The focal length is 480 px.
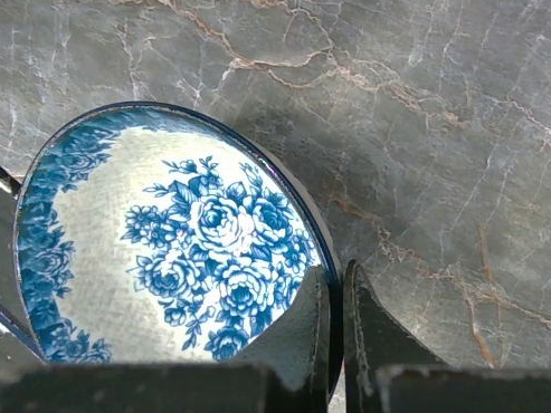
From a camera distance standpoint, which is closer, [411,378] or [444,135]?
[411,378]

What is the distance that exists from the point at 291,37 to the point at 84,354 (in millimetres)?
138

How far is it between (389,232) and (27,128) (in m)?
0.170

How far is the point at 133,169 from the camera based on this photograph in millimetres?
170

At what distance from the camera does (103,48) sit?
21.5 cm

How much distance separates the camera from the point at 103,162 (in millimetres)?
166

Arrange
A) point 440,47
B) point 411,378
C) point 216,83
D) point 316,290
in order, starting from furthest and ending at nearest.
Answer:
point 216,83 > point 440,47 > point 316,290 > point 411,378

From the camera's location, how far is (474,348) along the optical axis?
17.6cm

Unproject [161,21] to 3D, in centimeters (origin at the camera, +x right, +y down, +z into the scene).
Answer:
(-4.4, -7.4, 20.3)

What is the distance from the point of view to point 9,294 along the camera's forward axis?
0.256 m

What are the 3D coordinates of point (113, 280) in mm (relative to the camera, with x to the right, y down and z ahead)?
(-59, 28, 188)

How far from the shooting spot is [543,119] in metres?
0.155

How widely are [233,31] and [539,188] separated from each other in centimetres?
12.8

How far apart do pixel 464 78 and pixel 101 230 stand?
0.458 feet

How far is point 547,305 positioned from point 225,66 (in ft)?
0.500

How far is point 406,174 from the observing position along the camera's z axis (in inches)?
6.90

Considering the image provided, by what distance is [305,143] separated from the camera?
188 mm

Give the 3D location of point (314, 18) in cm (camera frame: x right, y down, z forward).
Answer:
(1.5, -6.9, 17.9)

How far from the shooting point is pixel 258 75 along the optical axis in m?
0.191

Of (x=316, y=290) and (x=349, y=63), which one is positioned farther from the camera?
(x=349, y=63)

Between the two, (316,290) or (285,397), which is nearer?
(285,397)

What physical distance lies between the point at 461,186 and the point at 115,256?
0.424ft

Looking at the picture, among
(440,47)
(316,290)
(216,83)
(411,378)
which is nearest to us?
(411,378)
